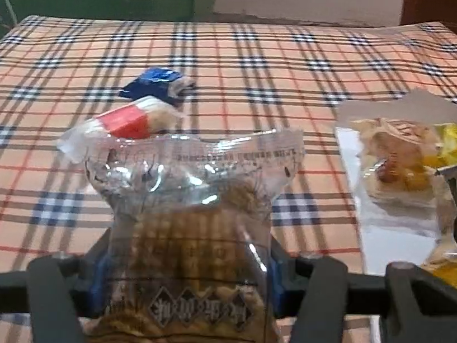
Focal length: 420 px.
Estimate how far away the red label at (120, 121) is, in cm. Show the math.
Actual size ≈ 4.7 cm
Endpoints: (99, 121), (147, 121)
Size in pixels = 147 - 99 = 48 px
Distance = focal length · actual size / size in pixels = 420 · 4.7 / 48 = 41.1 cm
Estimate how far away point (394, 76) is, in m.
0.55
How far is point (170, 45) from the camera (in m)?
0.63
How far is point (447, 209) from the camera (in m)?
0.27
